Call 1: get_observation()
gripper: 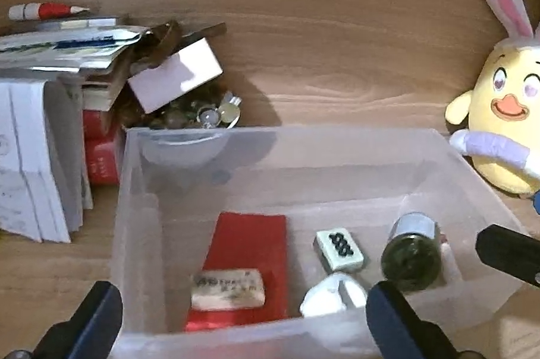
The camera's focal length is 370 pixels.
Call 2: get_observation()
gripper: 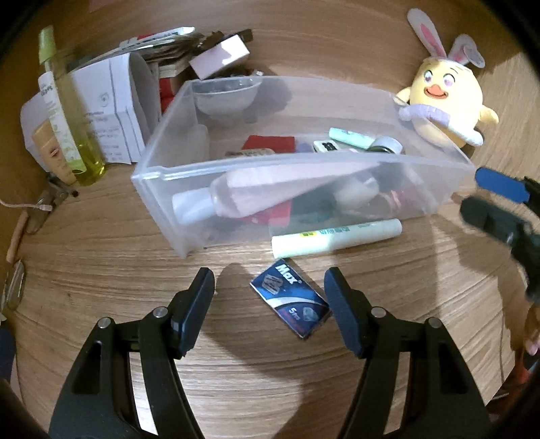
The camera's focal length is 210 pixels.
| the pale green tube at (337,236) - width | 15 mm. |
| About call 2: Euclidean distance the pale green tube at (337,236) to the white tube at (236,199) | 76 mm. |
